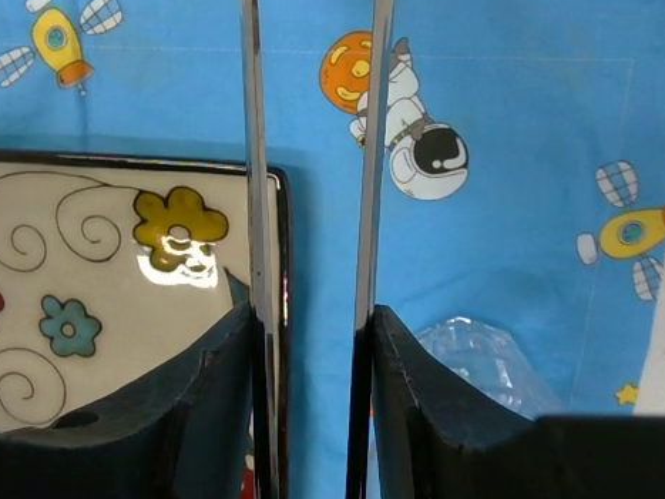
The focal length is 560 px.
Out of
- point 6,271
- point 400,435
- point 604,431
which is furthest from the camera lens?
point 6,271

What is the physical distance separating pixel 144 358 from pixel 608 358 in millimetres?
232

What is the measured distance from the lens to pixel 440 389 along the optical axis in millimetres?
88

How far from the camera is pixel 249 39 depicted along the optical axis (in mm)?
254

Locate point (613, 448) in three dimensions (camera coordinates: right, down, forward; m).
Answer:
(0.016, 0.012, 0.032)

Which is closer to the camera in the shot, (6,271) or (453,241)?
(453,241)

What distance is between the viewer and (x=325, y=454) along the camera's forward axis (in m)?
0.30

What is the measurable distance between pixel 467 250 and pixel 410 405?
19.1 cm

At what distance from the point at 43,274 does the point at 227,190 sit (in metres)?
0.11

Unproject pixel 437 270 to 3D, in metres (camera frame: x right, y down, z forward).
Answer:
(0.050, 0.010, 0.268)

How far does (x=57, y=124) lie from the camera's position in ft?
0.91

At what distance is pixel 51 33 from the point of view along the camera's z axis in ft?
0.87

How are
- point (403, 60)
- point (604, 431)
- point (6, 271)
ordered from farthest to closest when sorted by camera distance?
point (6, 271)
point (403, 60)
point (604, 431)

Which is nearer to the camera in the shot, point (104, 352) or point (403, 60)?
point (403, 60)

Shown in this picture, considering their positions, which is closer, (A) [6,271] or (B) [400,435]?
(B) [400,435]

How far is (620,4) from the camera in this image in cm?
23.1

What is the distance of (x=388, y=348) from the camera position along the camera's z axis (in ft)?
0.36

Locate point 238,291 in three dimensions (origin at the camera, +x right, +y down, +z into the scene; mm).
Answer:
(-45, 20, 272)

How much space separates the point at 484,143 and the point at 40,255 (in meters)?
0.23

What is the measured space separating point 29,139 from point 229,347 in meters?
0.23

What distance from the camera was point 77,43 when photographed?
26.6 cm

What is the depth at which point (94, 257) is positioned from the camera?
0.28 meters
